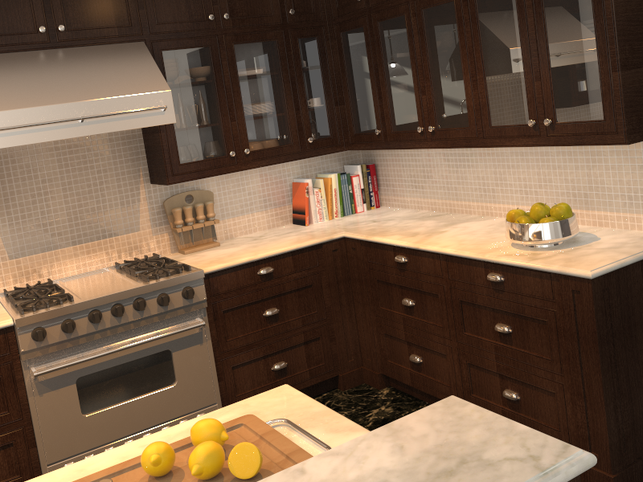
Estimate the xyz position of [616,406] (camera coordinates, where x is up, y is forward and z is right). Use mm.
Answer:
(-640, 2857, 1148)

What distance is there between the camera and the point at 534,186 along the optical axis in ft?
11.9

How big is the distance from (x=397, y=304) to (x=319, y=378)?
2.19 ft

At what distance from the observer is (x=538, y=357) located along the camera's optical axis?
3.06 metres

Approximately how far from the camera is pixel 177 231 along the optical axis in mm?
4092

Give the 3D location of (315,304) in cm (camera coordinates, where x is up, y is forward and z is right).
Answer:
(-36, 409, -3)

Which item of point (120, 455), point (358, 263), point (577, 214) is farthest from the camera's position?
point (358, 263)

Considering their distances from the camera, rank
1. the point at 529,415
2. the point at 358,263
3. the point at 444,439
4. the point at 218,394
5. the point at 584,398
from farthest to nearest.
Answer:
the point at 358,263 → the point at 218,394 → the point at 529,415 → the point at 584,398 → the point at 444,439

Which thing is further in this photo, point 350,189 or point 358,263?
point 350,189

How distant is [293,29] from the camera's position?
13.7ft

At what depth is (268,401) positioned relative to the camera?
196 centimetres

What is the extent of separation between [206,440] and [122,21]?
269 centimetres

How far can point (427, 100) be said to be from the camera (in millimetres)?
3711

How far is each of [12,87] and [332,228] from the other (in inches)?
76.3

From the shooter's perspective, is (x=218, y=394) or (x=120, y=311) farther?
(x=218, y=394)

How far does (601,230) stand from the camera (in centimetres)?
329

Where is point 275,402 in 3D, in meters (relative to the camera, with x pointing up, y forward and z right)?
(-0.43, 1.95, -0.12)

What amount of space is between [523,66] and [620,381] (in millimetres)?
1372

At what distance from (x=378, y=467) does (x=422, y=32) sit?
2.86 meters

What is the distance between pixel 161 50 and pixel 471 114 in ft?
5.55

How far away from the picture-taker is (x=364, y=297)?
161 inches

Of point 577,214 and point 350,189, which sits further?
point 350,189

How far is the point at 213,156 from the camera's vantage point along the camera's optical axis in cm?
400
